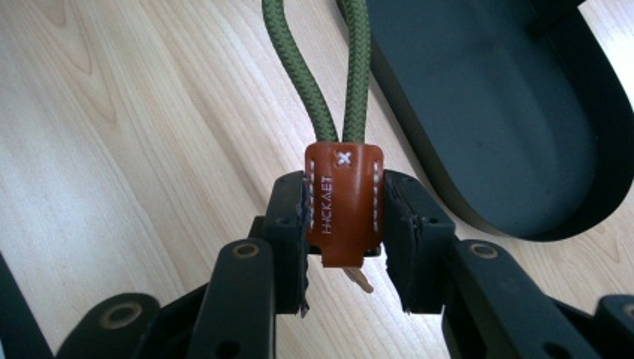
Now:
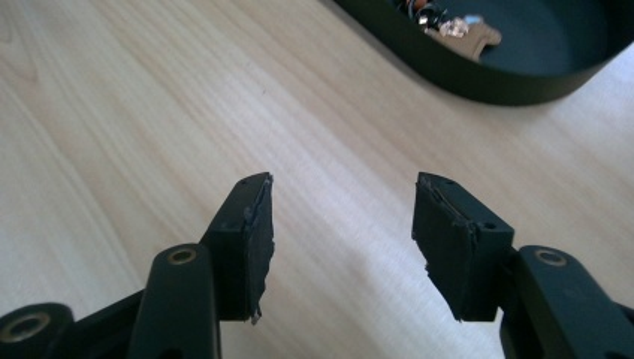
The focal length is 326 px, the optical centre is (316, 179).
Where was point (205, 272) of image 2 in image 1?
on the gripper
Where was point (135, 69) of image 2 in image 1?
[203, 130]
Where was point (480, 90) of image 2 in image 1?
[476, 225]
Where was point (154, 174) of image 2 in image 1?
[212, 236]
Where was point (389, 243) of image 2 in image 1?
[375, 324]
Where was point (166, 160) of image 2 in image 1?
[223, 226]
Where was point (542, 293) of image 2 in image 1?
on the gripper
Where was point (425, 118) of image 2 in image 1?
hidden
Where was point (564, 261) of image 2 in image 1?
on the gripper
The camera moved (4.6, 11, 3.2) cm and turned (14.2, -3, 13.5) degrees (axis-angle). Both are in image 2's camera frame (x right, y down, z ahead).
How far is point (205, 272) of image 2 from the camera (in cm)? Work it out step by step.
Match in image 1: it moves with the camera, so can't triangulate
Depth by eye ≈ 6.2 cm
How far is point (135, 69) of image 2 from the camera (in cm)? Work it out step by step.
Match in image 1: (203, 130)
Lens distortion: small
Without the rotation = (203, 130) rotated by (-14.2, 3, -13.5) degrees = (223, 236)
Shift in y = 236 − 69 = 167 px
Pixels from centre = 236 − 179 = 57 px
Depth = (focal length × move down − pixels from centre × move ahead) ÷ shift = (326 × 11 − 57 × 3.2) ÷ 167 = (3586 − 182.4) ÷ 167 = 3403.6 ÷ 167 = 20.4 cm
